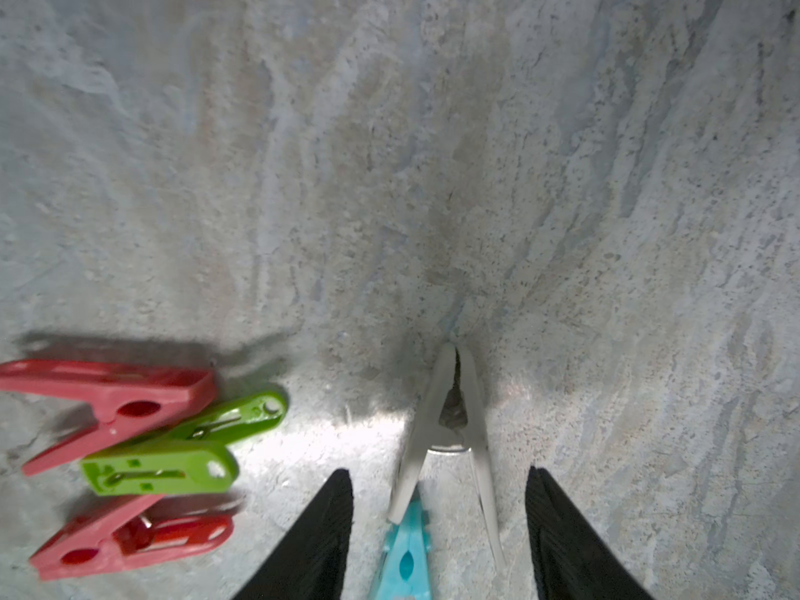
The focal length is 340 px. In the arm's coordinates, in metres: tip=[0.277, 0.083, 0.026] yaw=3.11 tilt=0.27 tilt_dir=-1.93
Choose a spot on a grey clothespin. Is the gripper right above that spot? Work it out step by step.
Grey clothespin: pixel (432, 417)
Where the gripper would land: (425, 442)
Offset right in the picture: about 0.002 m
Offset up in the picture: about 0.009 m
Picture right, in the arm's axes = (cos(yaw), sin(yaw)) = (cos(3.11), sin(3.11)) = (-1.000, 0.032)
Picture up, in the arm's axes = (-sin(yaw), cos(yaw)) = (-0.032, -1.000)
Move = offset right * picture right + offset up * picture up = 0.002 * (-1.000, 0.032) + 0.009 * (-0.032, -1.000) = (-0.002, -0.009) m
Target = tip + move = (0.277, 0.083) + (-0.002, -0.009) = (0.275, 0.074) m
Distance to move = sqrt((-0.002)^2 + (-0.009)^2) = 0.009 m
Lined up (within 0.02 m)? 0.009 < 0.02, so yes
